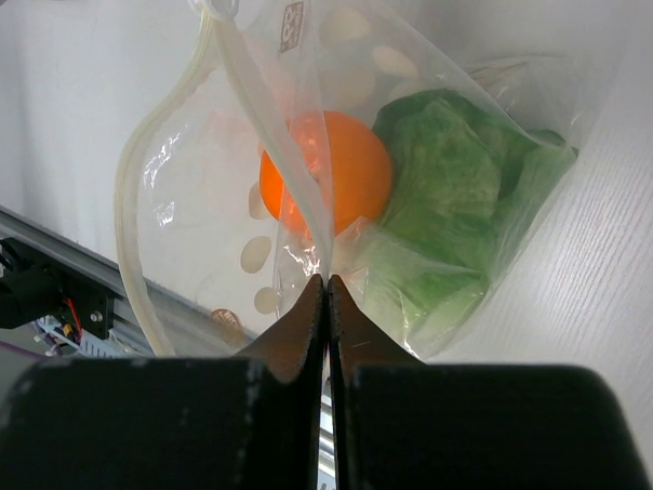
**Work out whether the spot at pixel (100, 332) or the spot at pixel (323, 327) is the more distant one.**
spot at pixel (100, 332)

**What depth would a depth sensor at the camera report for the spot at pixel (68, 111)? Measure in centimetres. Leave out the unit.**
46.4

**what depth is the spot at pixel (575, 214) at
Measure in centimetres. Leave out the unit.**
28.3

